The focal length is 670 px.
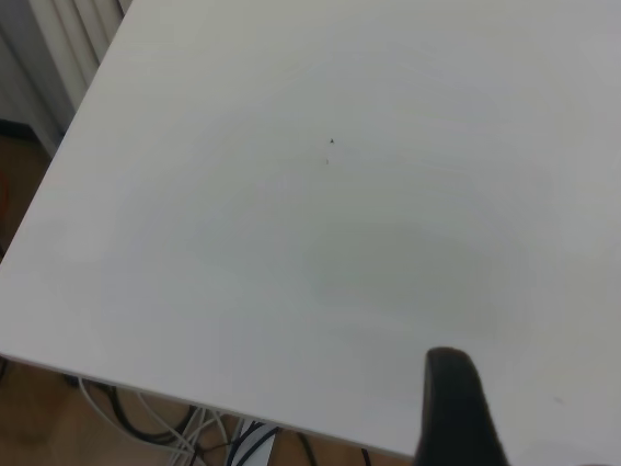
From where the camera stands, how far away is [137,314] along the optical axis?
0.509 meters

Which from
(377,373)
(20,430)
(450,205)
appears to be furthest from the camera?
(20,430)

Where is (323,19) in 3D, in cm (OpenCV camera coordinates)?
(1.3, -20.3, 64.3)

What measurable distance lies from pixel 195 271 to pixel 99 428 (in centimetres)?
112.7

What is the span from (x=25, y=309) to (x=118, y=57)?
0.250 metres

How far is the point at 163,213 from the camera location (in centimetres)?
55.0

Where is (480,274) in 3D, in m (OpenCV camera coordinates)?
(0.130, 0.032, 0.511)

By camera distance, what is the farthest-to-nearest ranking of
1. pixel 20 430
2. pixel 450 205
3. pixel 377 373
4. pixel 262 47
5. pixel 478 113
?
pixel 20 430
pixel 262 47
pixel 478 113
pixel 450 205
pixel 377 373

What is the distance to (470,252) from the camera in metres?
0.521

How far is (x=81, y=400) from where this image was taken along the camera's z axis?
1.540 metres

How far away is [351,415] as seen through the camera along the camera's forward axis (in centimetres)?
46.5

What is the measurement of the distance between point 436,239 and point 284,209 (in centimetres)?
12.5

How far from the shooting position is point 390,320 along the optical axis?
0.497 m

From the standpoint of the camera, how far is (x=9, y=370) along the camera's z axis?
5.196 feet

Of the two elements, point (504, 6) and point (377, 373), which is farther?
point (504, 6)

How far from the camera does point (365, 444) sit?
17.98 inches

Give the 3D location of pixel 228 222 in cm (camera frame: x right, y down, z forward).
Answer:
(-6.6, -0.9, 54.3)

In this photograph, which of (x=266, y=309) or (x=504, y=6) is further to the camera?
(x=504, y=6)

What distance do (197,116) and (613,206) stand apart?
14.02 inches

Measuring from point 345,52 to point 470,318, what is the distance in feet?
0.910

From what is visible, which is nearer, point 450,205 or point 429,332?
point 429,332

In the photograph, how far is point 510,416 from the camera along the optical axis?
18.09 inches
